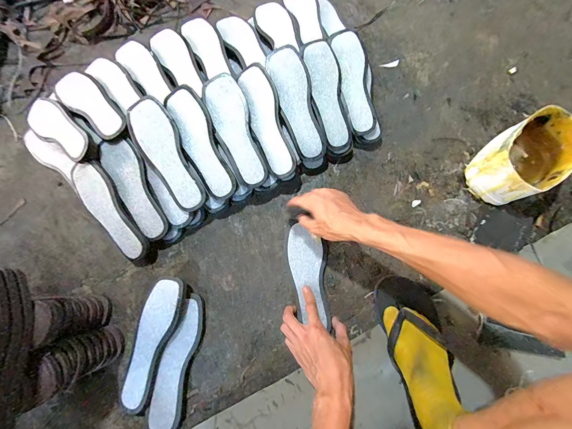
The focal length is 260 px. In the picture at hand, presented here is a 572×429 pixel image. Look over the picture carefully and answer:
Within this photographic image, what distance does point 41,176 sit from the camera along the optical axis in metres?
0.601

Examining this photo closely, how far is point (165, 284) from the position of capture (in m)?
0.520

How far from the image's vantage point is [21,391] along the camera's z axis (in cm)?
34.9

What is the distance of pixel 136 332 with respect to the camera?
20.48 inches

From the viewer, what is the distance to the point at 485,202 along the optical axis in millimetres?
593

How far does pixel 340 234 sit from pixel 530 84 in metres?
0.700

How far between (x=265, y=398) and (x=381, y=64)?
816 millimetres

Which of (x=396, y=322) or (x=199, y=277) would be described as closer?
(x=396, y=322)

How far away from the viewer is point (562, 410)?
0.192m

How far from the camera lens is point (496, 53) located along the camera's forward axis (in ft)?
2.324

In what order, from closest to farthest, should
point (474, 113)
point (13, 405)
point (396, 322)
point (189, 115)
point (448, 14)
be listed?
point (13, 405) < point (396, 322) < point (189, 115) < point (474, 113) < point (448, 14)

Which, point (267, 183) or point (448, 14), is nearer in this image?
point (267, 183)

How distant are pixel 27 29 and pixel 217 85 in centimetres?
58.7

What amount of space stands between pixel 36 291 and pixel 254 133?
1.802ft

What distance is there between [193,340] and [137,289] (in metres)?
0.162

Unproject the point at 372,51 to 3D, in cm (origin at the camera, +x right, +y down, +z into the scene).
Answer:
(22.7, -42.9, 69.5)

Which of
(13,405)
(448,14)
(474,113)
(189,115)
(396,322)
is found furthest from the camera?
(448,14)

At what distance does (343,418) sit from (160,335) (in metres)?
0.351

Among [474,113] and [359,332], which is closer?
[359,332]

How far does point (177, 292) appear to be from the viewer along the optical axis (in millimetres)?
514

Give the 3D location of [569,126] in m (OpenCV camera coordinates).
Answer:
(0.573, -0.178, 0.534)

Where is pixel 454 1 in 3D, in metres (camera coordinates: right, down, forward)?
(0.478, -0.606, 0.753)

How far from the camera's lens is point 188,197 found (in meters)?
0.536
